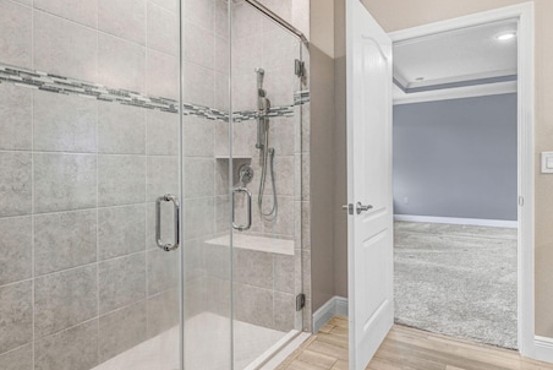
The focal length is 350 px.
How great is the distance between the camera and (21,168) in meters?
1.64

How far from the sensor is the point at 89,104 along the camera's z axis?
181cm

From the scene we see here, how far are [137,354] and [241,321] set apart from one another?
0.62 metres

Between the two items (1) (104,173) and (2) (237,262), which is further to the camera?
(2) (237,262)

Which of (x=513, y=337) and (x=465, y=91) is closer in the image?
(x=513, y=337)

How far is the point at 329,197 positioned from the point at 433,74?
445 centimetres

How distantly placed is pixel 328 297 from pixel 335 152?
1093 millimetres

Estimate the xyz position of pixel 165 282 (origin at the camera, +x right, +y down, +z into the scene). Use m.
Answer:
(-0.56, 0.49, 1.77)

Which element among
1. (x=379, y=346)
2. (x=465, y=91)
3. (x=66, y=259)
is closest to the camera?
(x=66, y=259)

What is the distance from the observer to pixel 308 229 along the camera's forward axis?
92.8 inches

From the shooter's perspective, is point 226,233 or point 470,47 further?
point 470,47

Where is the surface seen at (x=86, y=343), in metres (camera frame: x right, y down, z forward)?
(-0.98, 0.82, 1.80)

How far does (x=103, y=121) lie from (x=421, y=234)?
5552mm

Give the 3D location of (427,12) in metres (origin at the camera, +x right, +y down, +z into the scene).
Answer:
(1.00, -1.14, 2.33)

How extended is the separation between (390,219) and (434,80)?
496cm

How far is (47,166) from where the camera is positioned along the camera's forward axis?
1694mm

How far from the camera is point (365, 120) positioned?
1.92 metres

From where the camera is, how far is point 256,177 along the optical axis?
7.96 feet

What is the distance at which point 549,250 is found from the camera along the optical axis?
1.96 meters

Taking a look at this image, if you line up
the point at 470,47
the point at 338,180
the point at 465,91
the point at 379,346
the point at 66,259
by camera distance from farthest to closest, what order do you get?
the point at 465,91 → the point at 470,47 → the point at 338,180 → the point at 379,346 → the point at 66,259

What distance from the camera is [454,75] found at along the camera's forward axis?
6048 mm

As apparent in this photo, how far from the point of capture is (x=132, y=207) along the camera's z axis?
183 centimetres

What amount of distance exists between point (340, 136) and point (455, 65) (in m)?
3.89
